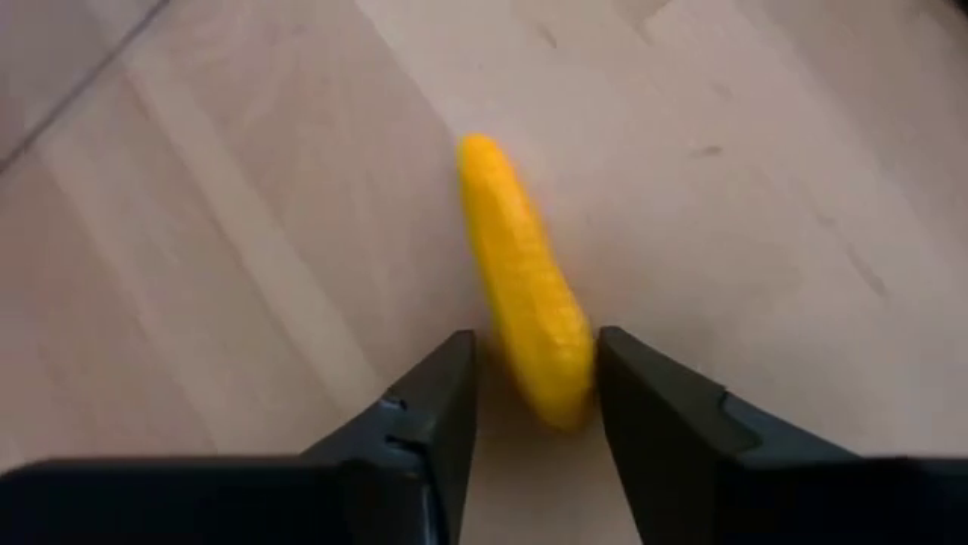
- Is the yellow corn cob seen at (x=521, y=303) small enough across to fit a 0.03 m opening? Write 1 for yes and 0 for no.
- 1
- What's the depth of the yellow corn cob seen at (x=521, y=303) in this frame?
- The camera is 98 mm from the yellow corn cob seen at (x=521, y=303).
